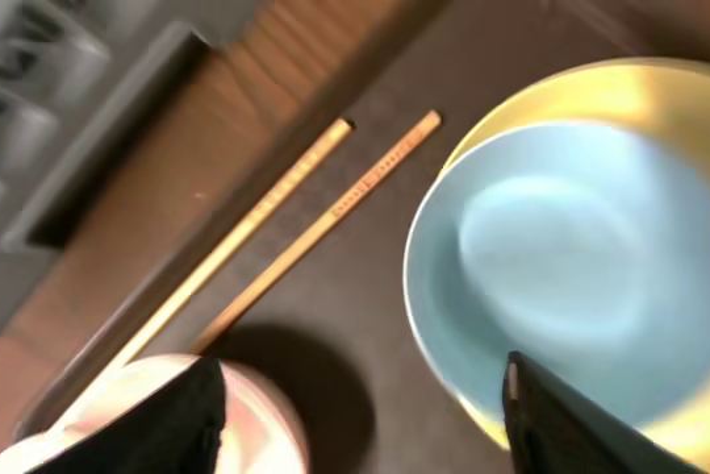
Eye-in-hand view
The separation between the fingertips and the light-blue bowl at (x=573, y=257) measures 0.14 meters.
Distance from the fingertips to the yellow plate at (x=688, y=103): 0.20 meters.
